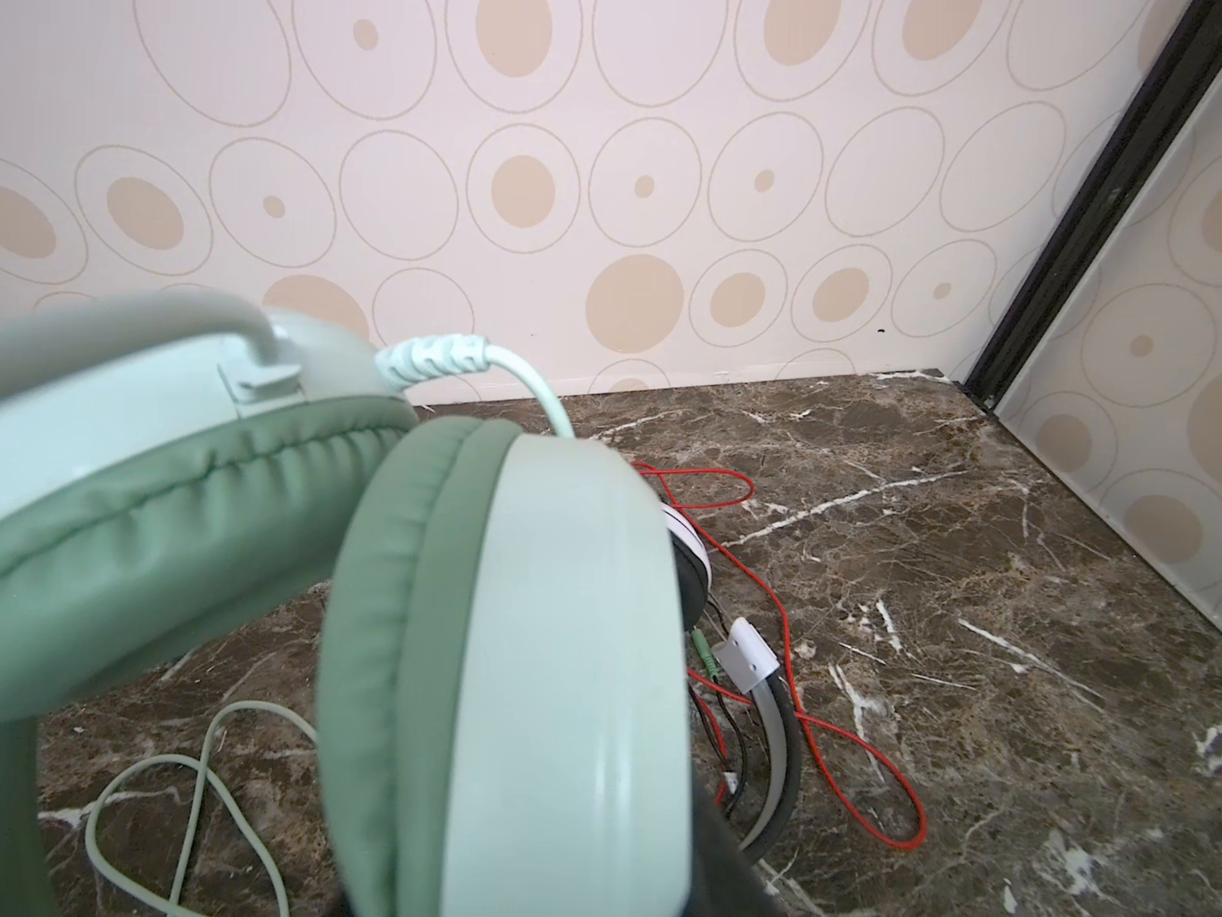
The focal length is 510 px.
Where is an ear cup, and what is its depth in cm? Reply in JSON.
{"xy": [37, 603], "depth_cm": 7.0}
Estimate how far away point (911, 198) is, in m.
0.493
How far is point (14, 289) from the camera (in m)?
0.487
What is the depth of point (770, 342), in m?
0.585
